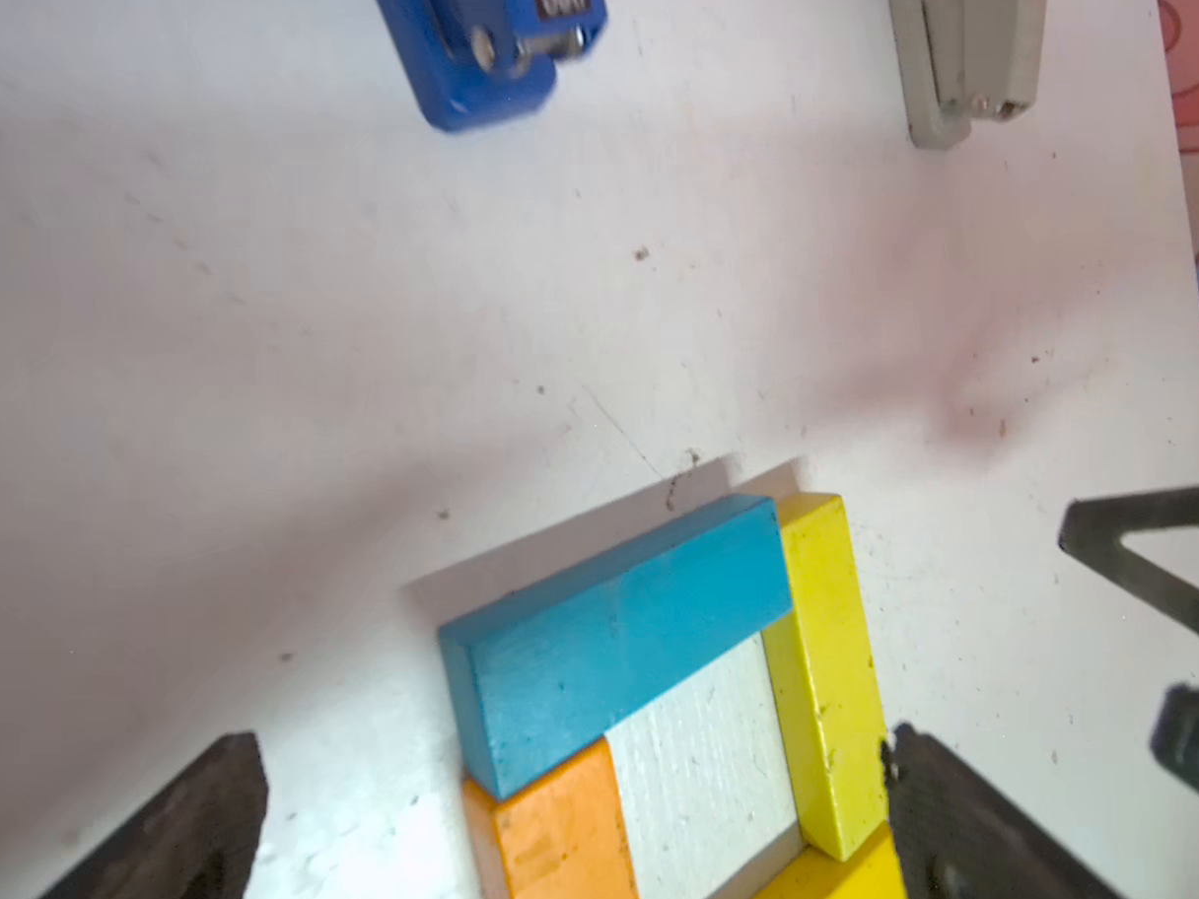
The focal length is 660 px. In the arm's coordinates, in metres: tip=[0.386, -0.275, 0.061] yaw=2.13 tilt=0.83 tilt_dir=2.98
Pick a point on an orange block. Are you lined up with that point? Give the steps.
Orange block: at (549, 838)
Going straight down, the gripper lands at: (468, 713)
Offset right in the image ≈ 0.017 m
Offset up in the image ≈ -0.024 m
Image right, in the arm's axes = (cos(yaw), sin(yaw)) = (cos(2.13), sin(2.13)) = (-0.531, 0.848)
Image up, in the arm's axes = (-sin(yaw), cos(yaw)) = (-0.848, -0.531)
Move = offset right × image right + offset up × image up = 0.017 × (-0.531, 0.848) + (-0.024) × (-0.848, -0.531) = (0.011, 0.027) m
Goal = tip + move = (0.386, -0.275) + (0.011, 0.027) = (0.397, -0.248) m
Length of the move = √(0.011² + 0.027²) = 0.029 m
Lined up (within 0.02 m)? 0.029 ≥ 0.02, so no
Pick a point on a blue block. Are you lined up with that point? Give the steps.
Blue block: at (562, 657)
Going straight down, the gripper lands at: (468, 713)
Offset right in the image ≈ 0.018 m
Offset up in the image ≈ 0.008 m
Image right, in the arm's axes = (cos(yaw), sin(yaw)) = (cos(2.13), sin(2.13)) = (-0.531, 0.848)
Image up, in the arm's axes = (-sin(yaw), cos(yaw)) = (-0.848, -0.531)
Move = offset right × image right + offset up × image up = 0.018 × (-0.531, 0.848) + 0.008 × (-0.848, -0.531) = (-0.016, 0.011) m
Goal = tip + move = (0.386, -0.275) + (-0.016, 0.011) = (0.370, -0.264) m
Length of the move = √((-0.016)² + 0.011²) = 0.019 m
Lined up (within 0.02 m)? 0.019 < 0.02, so yes
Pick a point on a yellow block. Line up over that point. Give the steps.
Yellow block: at (818, 653)
Going straight down, the gripper lands at: (468, 713)
Offset right in the image ≈ 0.100 m
Offset up in the image ≈ -0.002 m
Image right, in the arm's axes = (cos(yaw), sin(yaw)) = (cos(2.13), sin(2.13)) = (-0.531, 0.848)
Image up, in the arm's axes = (-sin(yaw), cos(yaw)) = (-0.848, -0.531)
Move = offset right × image right + offset up × image up = 0.100 × (-0.531, 0.848) + (-0.002) × (-0.848, -0.531) = (-0.051, 0.086) m
Goal = tip + move = (0.386, -0.275) + (-0.051, 0.086) = (0.335, -0.189) m
Length of the move = √((-0.051)² + 0.086²) = 0.100 m
Lined up before moving (within 0.02 m)? 0.100 ≥ 0.02, so no
